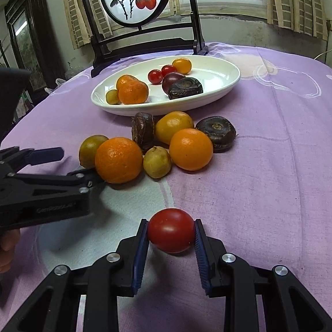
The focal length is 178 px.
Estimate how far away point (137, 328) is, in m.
0.088
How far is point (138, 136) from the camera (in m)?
0.170
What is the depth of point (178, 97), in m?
0.199
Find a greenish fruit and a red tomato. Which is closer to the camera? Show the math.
Greenish fruit: pixel (91, 150), depth ≈ 16.9 cm
Red tomato: pixel (171, 230), depth ≈ 10.2 cm
Compare the depths: 10.2 < 16.9
Closer to the camera: red tomato
